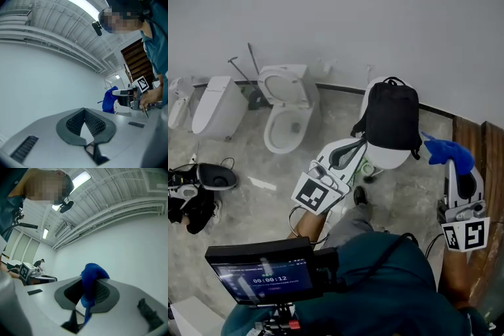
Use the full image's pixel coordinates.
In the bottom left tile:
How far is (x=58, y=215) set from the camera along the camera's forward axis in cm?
156.2

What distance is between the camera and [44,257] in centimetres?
346.5

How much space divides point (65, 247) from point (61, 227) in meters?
1.401

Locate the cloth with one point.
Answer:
(92, 276)

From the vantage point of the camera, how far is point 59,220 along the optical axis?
1779 millimetres

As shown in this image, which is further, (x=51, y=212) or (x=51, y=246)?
(x=51, y=246)

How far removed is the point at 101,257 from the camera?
1133mm

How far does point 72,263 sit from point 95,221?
1.618 meters

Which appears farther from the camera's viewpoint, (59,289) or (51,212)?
(51,212)

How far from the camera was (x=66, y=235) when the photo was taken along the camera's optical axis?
6.874 ft

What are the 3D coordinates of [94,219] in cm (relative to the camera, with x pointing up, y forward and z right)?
(115.0, 153.5, 36.2)

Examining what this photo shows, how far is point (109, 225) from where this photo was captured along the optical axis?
1331mm

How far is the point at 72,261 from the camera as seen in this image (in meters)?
1.912

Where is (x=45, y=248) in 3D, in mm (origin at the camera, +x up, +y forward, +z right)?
(321, 3680, -3289)

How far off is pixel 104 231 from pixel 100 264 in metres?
0.983

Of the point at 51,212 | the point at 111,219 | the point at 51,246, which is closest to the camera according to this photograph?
the point at 111,219

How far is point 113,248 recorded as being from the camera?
1.019 m

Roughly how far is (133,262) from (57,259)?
13.393ft
